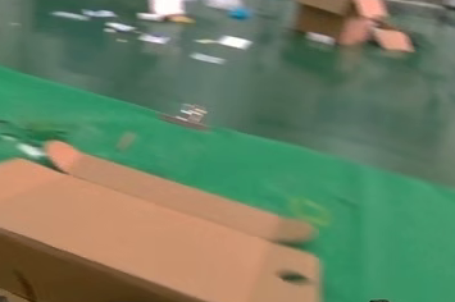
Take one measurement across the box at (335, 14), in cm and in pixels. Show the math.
Actual span ≈ 58.5 cm
Edge pixels: (299, 7), (372, 23)
Apparent span = √((372 - 299)² + (23 - 7)²) = 75 px
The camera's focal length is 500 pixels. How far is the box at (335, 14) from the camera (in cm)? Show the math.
Distance from the camera = focal length × actual span / apparent span = 500 × 58.5 / 75 = 390.0 cm
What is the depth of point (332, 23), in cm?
389.8
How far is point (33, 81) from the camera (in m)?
0.790
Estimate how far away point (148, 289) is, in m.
0.348
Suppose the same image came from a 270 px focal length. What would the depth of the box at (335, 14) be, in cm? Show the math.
Distance from the camera = focal length × actual span / apparent span = 270 × 58.5 / 75 = 210.6 cm
